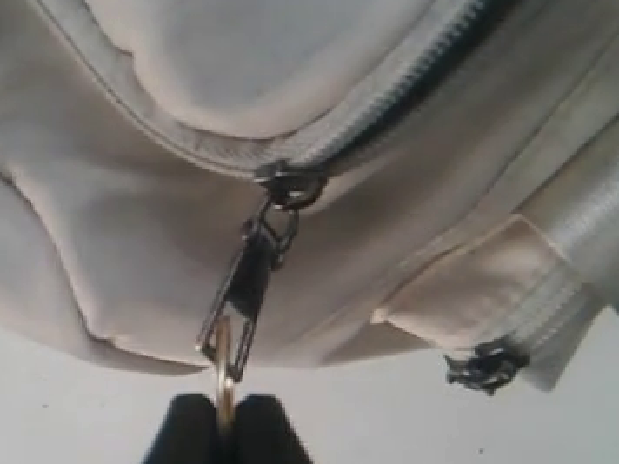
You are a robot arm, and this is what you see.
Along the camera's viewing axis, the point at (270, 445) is 0.10 meters out.
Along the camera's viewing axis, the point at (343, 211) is 0.16 meters out.
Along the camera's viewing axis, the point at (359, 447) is 0.31 meters out.
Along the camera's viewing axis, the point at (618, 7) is 0.16 meters out.
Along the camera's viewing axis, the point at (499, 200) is 0.16 meters out.
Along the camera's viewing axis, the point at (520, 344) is 0.16 meters out.
